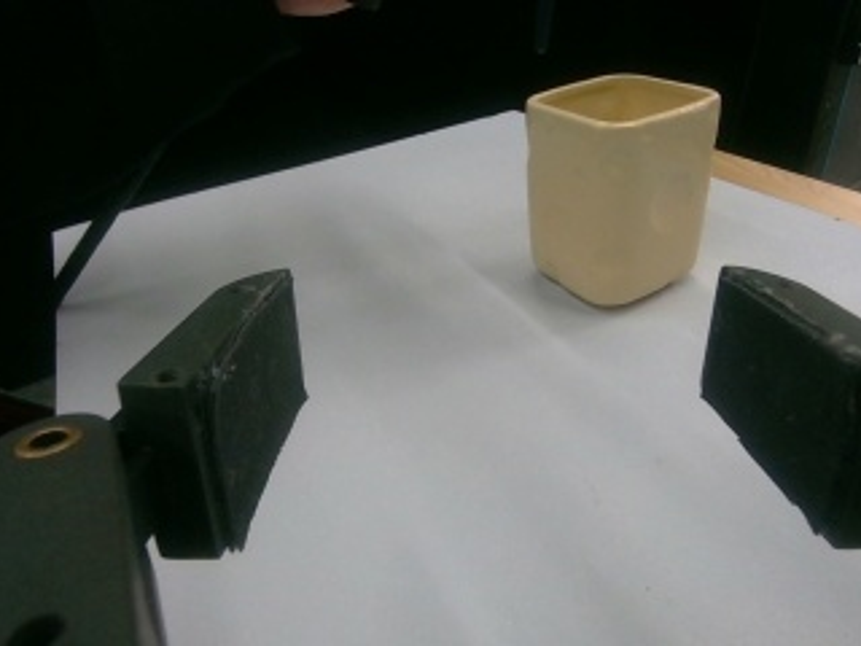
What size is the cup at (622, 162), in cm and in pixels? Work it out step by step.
Actual size ≈ 14.2 cm
Opposite edges: (622, 74), (622, 305)
Apparent size = 305 - 74 = 231 px
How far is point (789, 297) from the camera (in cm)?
8.7
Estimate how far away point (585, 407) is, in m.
0.279
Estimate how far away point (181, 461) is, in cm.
6.6
